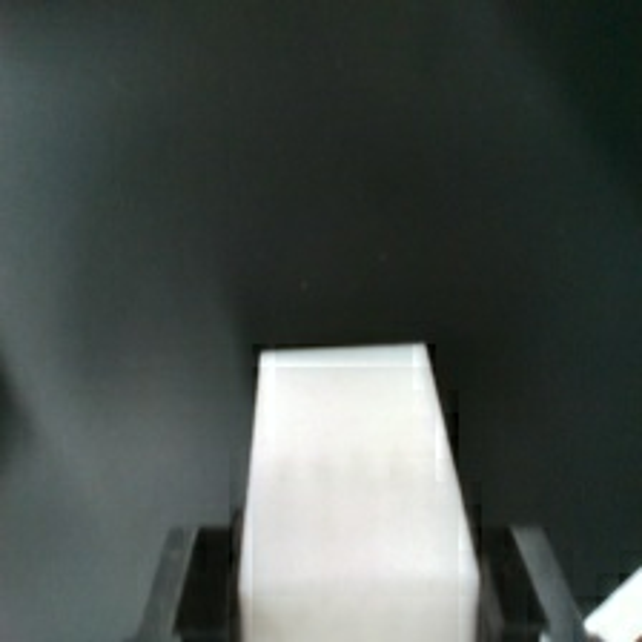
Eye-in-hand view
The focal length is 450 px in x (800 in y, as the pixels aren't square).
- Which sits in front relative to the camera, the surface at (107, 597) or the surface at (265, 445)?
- The surface at (265, 445).
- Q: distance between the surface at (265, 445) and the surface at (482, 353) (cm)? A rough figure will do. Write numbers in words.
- Six centimetres.
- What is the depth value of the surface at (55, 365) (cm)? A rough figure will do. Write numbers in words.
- Ten centimetres.
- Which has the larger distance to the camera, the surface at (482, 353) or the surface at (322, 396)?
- The surface at (482, 353).
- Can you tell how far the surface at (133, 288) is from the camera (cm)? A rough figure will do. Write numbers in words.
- Ten centimetres.
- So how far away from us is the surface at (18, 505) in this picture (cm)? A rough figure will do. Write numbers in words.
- Eleven centimetres.
